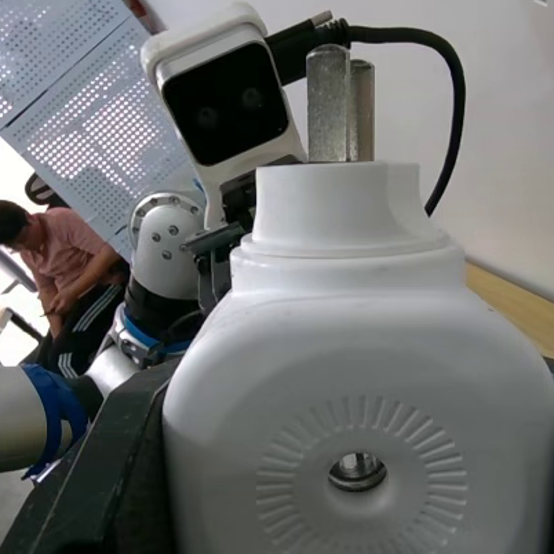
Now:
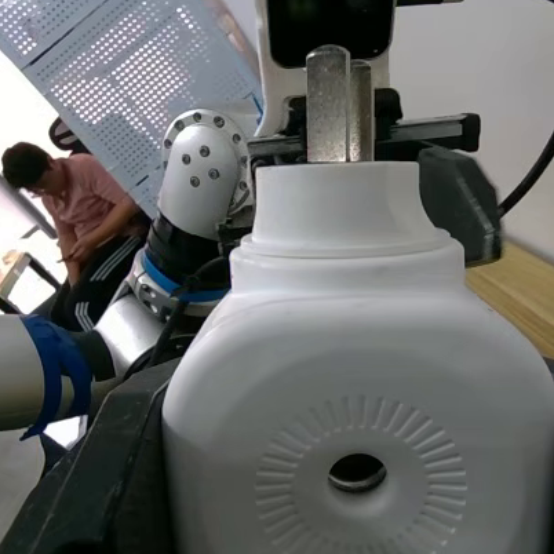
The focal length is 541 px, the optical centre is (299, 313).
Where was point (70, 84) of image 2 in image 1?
[46, 142]
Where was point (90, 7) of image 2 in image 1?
[62, 70]
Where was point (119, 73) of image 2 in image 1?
[93, 129]
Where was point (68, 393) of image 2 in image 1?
[67, 435]
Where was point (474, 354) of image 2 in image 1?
moved
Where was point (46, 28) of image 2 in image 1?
[20, 91]
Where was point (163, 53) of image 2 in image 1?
[134, 107]
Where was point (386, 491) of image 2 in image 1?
moved
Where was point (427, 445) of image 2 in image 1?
moved
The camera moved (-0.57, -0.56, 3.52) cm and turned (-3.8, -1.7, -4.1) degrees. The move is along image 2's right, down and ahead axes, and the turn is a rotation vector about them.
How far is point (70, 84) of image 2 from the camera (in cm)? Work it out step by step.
In image 1: (46, 142)
Lens distortion: small
With the camera's turn undone = (46, 142) rotated by (3.8, 1.7, 4.1) degrees = (74, 87)
Shift in x = 74 − 70 = 4 px, too small to triangulate
Depth by eye ≈ 128.3 cm
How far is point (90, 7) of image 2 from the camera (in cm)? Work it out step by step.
In image 1: (62, 70)
Lens distortion: small
With the camera's turn undone = (62, 70) rotated by (3.8, 1.7, 4.1) degrees = (93, 12)
Shift in y = 12 − 7 = 5 px, too small to triangulate
Depth by eye ≈ 121.2 cm
